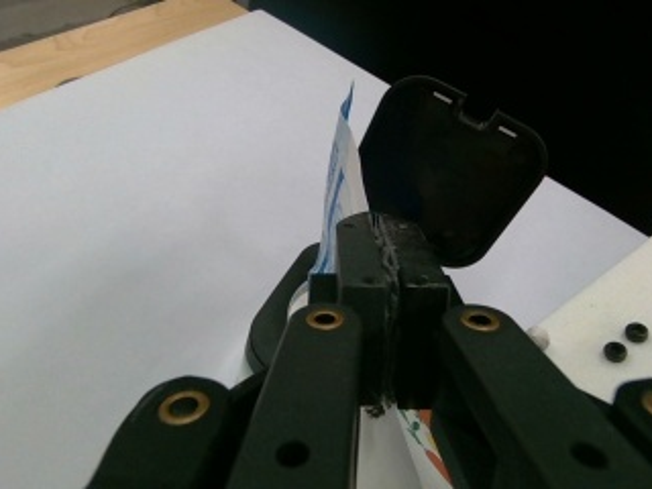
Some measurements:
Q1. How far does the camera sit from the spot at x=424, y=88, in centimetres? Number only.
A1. 18.0

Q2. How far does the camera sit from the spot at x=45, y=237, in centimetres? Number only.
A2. 26.6

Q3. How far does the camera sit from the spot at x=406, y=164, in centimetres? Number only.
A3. 19.4

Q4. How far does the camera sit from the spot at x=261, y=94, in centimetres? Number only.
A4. 41.0

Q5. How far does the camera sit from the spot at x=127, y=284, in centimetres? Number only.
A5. 26.1

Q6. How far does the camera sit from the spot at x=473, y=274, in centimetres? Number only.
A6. 34.0

